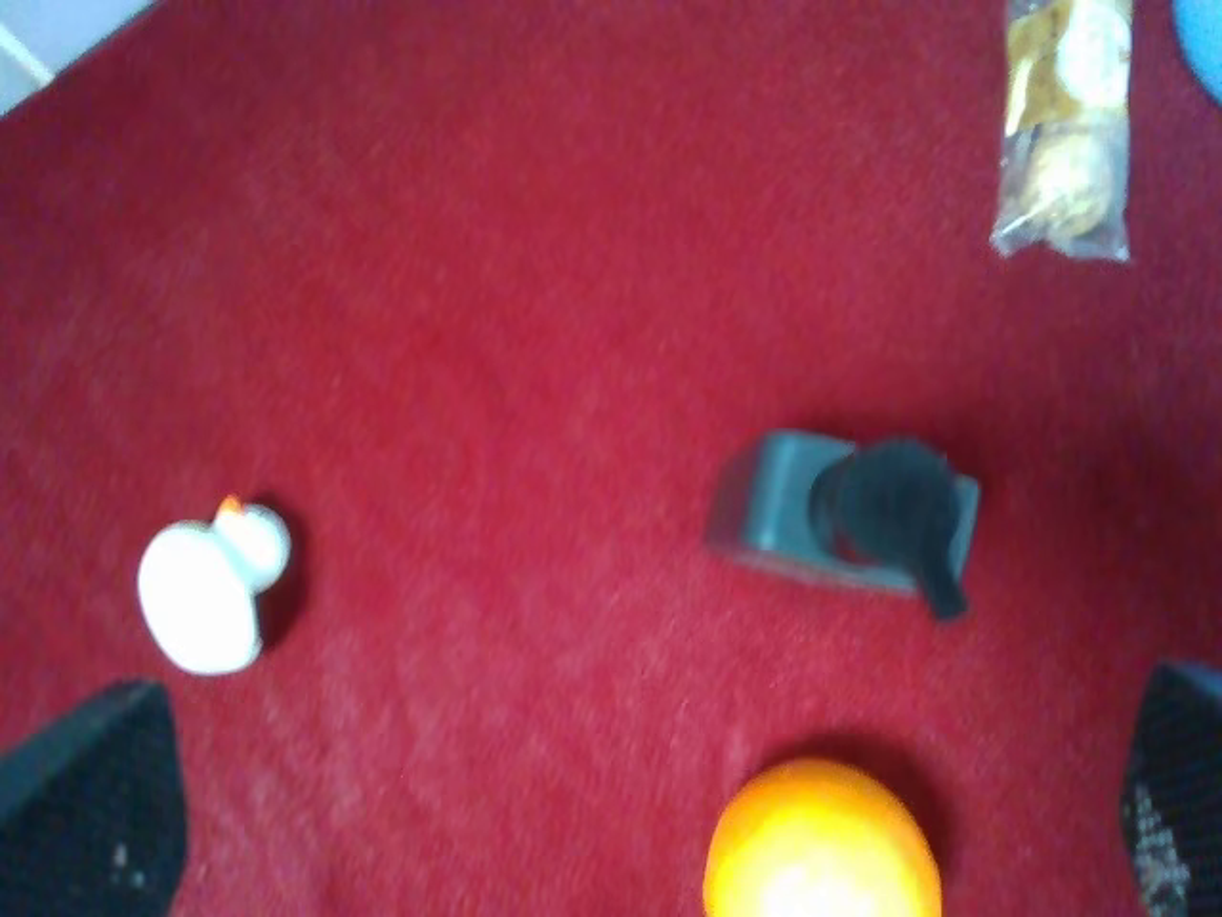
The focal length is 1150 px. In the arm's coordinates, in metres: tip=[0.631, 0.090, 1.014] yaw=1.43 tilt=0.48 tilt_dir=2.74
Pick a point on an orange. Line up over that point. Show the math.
Orange: pixel (812, 841)
Spot straight below the gripper: (523, 596)
Error right in the image ≈ 0.085 m
Error up in the image ≈ -0.072 m
Image right, in the arm's axes = (cos(yaw), sin(yaw)) = (cos(1.43), sin(1.43)) = (0.140, 0.990)
Image up, in the arm's axes = (-sin(yaw), cos(yaw)) = (-0.990, 0.140)
Move = error right × image right + error up × image up = 0.085 × (0.140, 0.990) + (-0.072) × (-0.990, 0.140) = (0.083, 0.074) m
Target = tip + move = (0.631, 0.090) + (0.083, 0.074) = (0.714, 0.164) m
Distance to move = √(0.083² + 0.074²) = 0.111 m
Lined up before moving (within 0.02 m)? 0.111 ≥ 0.02, so no
